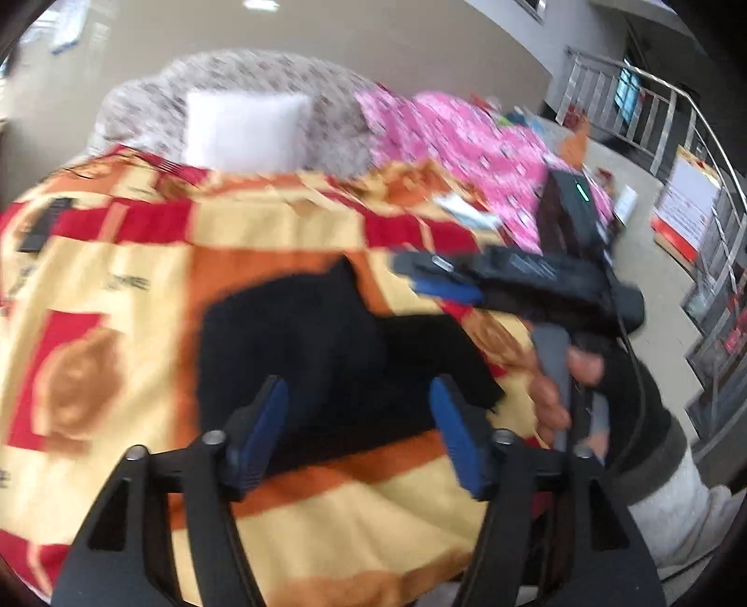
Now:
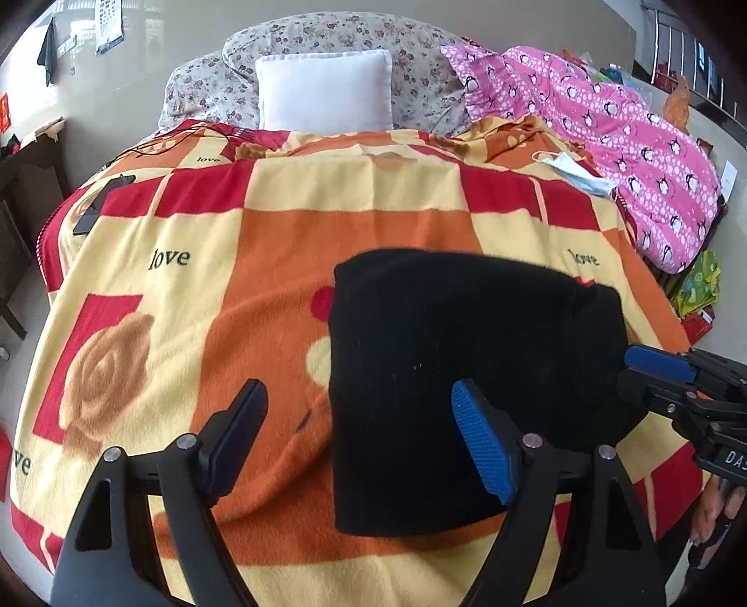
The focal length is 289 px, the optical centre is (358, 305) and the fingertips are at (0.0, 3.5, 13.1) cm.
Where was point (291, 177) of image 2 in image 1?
[227, 218]
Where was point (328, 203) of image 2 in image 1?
[259, 242]
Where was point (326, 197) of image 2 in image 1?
[257, 237]
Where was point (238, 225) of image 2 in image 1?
[185, 257]
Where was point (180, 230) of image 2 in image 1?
[135, 258]
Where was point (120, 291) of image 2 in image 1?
[83, 309]
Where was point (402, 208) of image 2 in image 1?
[316, 248]
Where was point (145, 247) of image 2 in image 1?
[103, 270]
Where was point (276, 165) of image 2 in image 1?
[214, 208]
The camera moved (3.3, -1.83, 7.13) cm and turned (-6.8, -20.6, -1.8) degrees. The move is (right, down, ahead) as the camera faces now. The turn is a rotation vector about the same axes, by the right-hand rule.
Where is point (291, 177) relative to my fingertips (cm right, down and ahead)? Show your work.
Same point in image 1: (227, 218)
Lens distortion: too large to triangulate
Estimated depth ≈ 27.9 cm
Right of the camera ≈ -7.1 cm
Down from the camera ≈ -13.6 cm
Offset = (right, down, depth) - fingertips = (-7.1, -13.6, 27.9) - (0.0, 3.5, 13.1) = (-7.1, -17.1, 14.8) cm
Between the fingers? no
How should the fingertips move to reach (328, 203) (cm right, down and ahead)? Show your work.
Same point in image 1: (259, 242)
Lens distortion: too large to triangulate
Estimated depth ≈ 28.2 cm
Right of the camera ≈ -3.1 cm
Down from the camera ≈ -10.5 cm
Offset = (right, down, depth) - fingertips = (-3.1, -10.5, 28.2) - (0.0, 3.5, 13.1) = (-3.1, -14.0, 15.1) cm
Between the fingers? no
